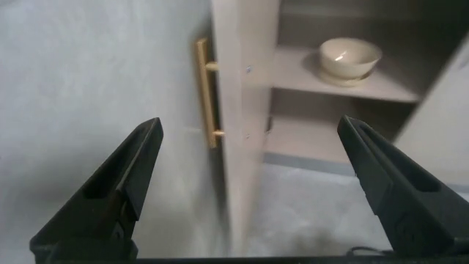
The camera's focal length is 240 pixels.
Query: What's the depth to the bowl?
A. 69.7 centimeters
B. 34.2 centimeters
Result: A
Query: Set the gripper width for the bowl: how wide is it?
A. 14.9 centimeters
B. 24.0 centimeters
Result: A
